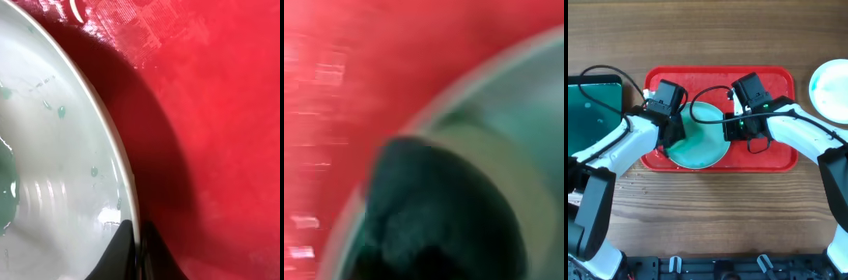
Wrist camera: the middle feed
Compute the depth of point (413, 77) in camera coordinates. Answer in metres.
roughly 0.098 m
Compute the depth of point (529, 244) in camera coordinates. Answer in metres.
roughly 0.108 m
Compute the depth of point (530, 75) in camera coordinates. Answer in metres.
roughly 0.099 m
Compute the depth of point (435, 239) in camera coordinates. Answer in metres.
roughly 0.089 m
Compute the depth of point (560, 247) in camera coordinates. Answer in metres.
roughly 0.110 m
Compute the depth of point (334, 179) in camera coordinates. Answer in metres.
roughly 0.101 m
